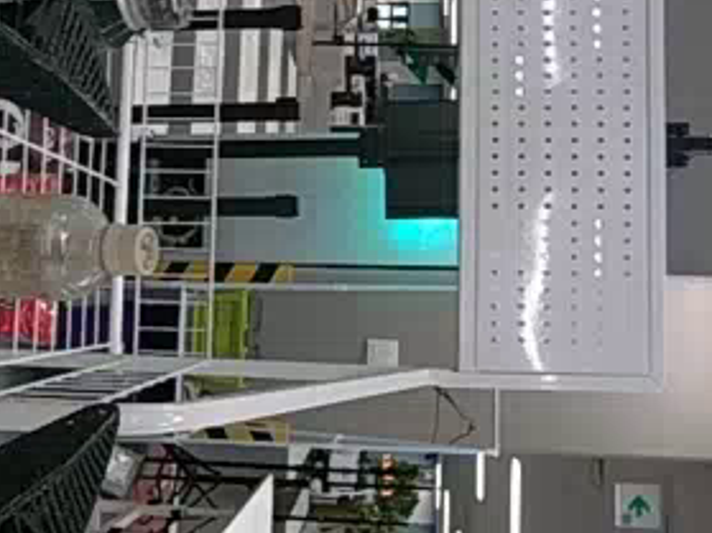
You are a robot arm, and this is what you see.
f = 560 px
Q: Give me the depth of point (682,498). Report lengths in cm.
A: Roughly 257.2 centimeters from the viewpoint.
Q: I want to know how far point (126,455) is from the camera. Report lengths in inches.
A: It's about 82.3 inches away.
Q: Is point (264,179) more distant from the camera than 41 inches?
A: Yep.
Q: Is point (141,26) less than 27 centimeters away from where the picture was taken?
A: Nope.
